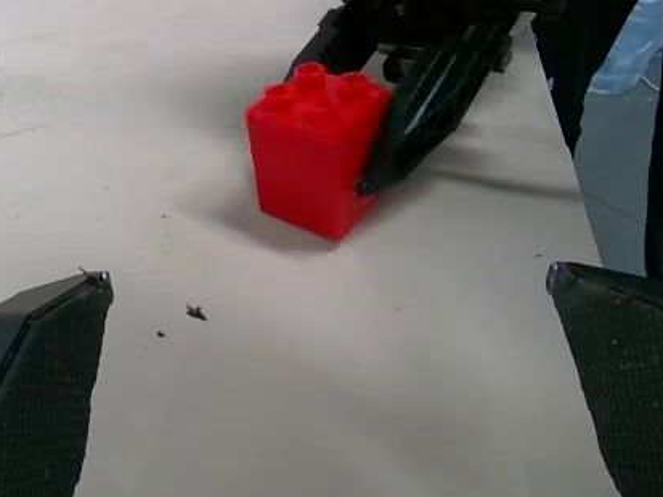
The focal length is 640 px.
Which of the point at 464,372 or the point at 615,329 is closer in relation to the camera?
the point at 615,329

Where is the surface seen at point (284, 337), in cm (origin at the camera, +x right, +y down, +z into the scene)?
(-1.3, 2.5, 17.8)

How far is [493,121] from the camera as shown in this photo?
0.25m

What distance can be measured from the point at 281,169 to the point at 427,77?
0.171 feet

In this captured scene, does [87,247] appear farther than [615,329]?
Yes

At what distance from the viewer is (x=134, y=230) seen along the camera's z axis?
0.674 feet

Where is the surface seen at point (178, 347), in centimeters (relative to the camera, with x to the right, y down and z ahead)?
(-4.3, 2.8, 17.4)

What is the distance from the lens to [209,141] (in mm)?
239

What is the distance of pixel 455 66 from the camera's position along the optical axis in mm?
201

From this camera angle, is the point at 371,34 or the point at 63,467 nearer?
the point at 63,467

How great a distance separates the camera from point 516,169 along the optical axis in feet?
0.77

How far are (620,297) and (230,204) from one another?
0.495 feet

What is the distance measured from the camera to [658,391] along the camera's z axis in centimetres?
7.7

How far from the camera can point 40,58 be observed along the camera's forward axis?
10.81 inches

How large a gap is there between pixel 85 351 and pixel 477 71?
160 mm

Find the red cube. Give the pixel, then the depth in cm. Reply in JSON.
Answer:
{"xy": [317, 161], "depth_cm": 18.1}

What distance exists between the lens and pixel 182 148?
23.5 centimetres

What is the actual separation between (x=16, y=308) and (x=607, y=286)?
7.8cm
